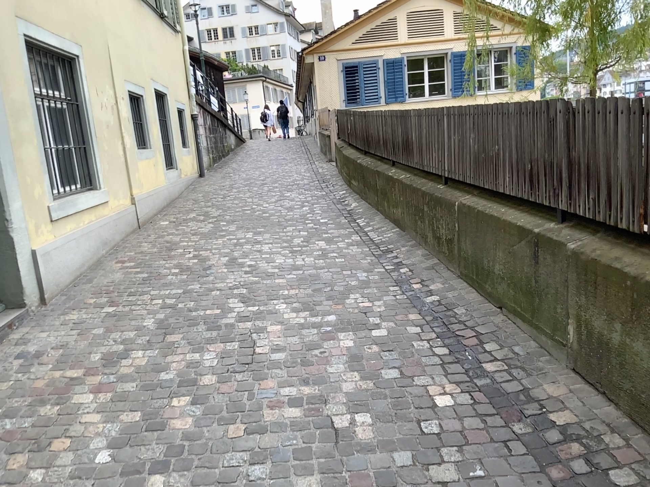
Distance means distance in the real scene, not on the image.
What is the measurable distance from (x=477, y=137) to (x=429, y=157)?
111cm

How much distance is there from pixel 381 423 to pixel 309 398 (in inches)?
16.1

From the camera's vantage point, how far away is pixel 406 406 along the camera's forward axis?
8.52 ft

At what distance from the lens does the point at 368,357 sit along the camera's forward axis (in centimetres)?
310

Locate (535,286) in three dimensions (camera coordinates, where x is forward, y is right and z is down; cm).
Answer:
(305, 122, 24)

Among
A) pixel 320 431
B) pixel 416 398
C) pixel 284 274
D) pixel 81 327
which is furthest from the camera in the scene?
pixel 284 274

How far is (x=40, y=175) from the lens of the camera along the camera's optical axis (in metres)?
4.60

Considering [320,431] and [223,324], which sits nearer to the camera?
[320,431]

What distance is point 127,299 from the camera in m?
4.22

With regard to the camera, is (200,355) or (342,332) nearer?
(200,355)

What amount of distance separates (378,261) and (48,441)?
10.2 ft

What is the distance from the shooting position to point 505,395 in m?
2.62

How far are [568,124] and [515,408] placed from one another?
1.43 metres

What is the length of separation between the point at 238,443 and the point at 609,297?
5.76 feet

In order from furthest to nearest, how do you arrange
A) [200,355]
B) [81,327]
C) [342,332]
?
[81,327]
[342,332]
[200,355]

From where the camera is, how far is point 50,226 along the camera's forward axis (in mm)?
4602

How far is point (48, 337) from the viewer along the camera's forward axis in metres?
3.60

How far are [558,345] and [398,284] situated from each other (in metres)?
1.53

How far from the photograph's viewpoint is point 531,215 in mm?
3182

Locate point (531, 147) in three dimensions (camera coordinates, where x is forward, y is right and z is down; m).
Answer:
(3.13, 1.22, -0.56)

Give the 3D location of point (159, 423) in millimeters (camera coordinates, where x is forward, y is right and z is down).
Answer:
(2541, -750, 847)

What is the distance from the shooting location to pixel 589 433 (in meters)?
2.29

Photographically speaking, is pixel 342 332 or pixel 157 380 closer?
pixel 157 380
